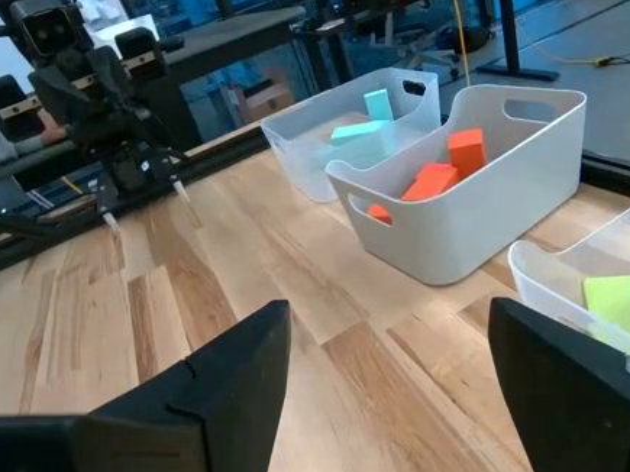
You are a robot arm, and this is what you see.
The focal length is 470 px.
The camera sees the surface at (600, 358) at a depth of 0.070 meters.
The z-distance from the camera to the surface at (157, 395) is 0.065 meters.
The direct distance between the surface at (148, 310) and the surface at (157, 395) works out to 0.431 meters.
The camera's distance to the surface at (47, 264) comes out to 0.660 meters.
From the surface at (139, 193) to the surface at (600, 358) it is 0.729 meters.
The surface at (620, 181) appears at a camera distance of 0.374 meters.
